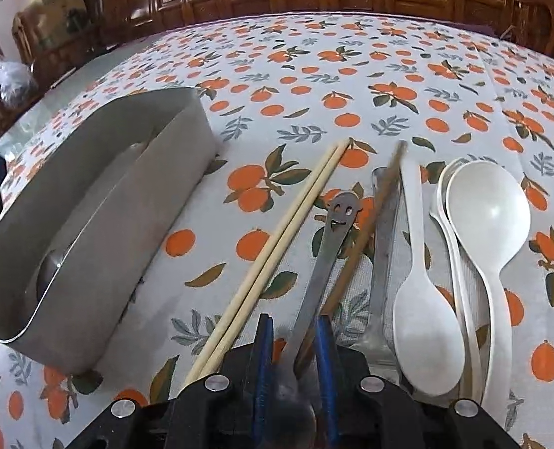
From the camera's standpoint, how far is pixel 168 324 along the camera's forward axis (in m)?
0.149

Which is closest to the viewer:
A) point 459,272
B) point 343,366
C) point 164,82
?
point 343,366

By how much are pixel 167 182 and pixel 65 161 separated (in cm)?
12.2

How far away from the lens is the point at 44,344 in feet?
0.350

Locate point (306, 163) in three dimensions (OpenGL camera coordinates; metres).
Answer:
(0.020, 0.043, -0.211)

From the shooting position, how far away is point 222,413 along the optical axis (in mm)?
67

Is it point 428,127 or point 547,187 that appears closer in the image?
point 547,187

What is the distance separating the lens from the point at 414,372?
0.098 meters

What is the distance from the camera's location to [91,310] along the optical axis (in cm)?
13.4

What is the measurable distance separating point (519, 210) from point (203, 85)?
349 mm

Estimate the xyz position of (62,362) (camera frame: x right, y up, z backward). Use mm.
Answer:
(-114, -69, -119)

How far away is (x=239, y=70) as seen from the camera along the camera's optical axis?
0.353 m

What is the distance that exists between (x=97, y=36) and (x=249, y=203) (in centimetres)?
204.8

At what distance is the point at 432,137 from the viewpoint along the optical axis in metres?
0.211

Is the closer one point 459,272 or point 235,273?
point 459,272

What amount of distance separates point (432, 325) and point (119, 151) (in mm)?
296

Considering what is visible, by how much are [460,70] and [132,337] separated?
1.372 feet

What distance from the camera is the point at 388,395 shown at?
0.067 metres

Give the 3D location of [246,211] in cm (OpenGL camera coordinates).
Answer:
(-1.9, 0.8, -19.1)

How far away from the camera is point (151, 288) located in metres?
0.166

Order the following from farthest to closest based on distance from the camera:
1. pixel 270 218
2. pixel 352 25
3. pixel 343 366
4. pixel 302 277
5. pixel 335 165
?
pixel 352 25, pixel 335 165, pixel 270 218, pixel 302 277, pixel 343 366

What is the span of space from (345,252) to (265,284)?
4.6 cm

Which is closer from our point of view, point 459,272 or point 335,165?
point 459,272
